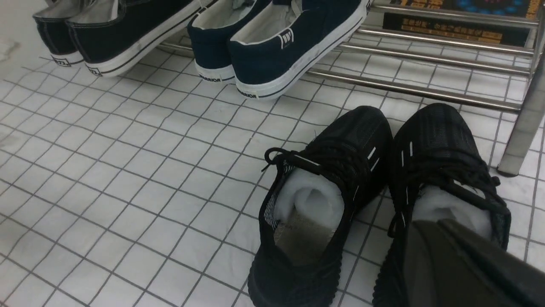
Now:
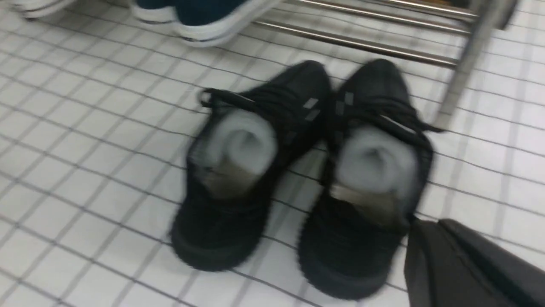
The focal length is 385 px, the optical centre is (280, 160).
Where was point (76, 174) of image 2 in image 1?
[157, 222]
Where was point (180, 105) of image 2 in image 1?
[244, 152]
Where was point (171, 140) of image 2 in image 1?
[240, 189]
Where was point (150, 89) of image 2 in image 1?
[215, 137]
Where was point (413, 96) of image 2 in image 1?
[475, 137]
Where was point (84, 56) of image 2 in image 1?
[154, 106]
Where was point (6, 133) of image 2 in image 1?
[92, 184]
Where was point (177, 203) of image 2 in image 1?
[251, 252]
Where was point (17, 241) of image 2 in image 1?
[113, 288]
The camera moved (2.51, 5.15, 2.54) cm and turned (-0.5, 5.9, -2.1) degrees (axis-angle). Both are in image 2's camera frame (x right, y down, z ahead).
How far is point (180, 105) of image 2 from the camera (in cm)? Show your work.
In image 1: (244, 152)
Lens distortion: small
With the camera's turn undone = (244, 152) rotated by (0.5, -5.9, 2.1) degrees = (204, 146)
Shift in y = 146 - 105 = 41 px
Pixels from centre = 146 - 160 = -14 px
Depth = (focal length · move down - pixels from centre · move ahead) / shift = (385 · 5.15 - (-14) · 2.54) / 41 = (1982.75 - (-35.56)) / 41 = 2018.31 / 41 = 49.2 cm
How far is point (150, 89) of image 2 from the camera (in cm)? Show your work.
In image 1: (215, 137)
Lens distortion: small
With the camera's turn undone = (215, 137) rotated by (0.5, -5.9, 2.1) degrees = (174, 130)
Shift in y = 130 - 89 = 41 px
Pixels from centre = 130 - 160 = -30 px
Depth = (focal length · move down - pixels from centre · move ahead) / shift = (385 · 5.15 - (-30) · 2.54) / 41 = (1982.75 - (-76.2)) / 41 = 2058.95 / 41 = 50.2 cm
